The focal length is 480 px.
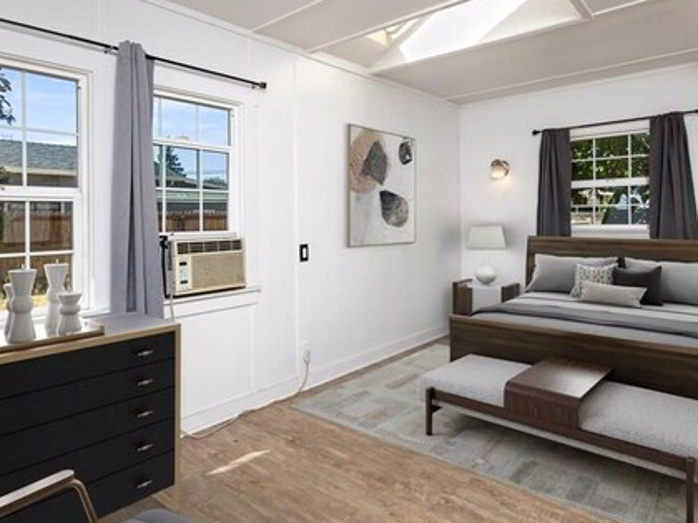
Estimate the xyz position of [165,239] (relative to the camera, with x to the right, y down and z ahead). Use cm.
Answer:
(-113, -14, 289)

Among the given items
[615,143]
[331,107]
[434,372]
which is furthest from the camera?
[615,143]

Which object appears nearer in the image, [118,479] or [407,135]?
[118,479]

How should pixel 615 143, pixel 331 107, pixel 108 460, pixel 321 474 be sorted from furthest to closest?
pixel 615 143, pixel 331 107, pixel 321 474, pixel 108 460

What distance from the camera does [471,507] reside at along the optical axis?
235 cm

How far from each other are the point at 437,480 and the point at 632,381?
1.33 meters

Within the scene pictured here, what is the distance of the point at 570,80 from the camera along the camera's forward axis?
183 inches

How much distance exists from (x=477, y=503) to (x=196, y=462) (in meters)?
1.52

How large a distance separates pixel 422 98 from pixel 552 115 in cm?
139

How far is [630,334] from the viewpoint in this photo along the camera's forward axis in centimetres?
310

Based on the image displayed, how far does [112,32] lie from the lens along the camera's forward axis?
8.58 ft

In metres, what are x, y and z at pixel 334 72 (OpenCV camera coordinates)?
(-0.12, -1.63, 3.98)

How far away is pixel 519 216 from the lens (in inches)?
210

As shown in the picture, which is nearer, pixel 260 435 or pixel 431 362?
pixel 260 435

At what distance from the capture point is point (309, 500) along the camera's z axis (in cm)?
239

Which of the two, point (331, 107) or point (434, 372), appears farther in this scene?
point (331, 107)

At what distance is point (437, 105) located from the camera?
17.3 feet

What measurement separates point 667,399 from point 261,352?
249 centimetres

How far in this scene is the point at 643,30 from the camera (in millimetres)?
3392

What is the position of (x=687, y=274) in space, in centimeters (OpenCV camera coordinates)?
(275, 9, 396)

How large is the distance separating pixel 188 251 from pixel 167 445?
3.93 ft

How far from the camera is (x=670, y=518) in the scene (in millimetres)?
2264

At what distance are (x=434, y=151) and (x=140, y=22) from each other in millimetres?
3345
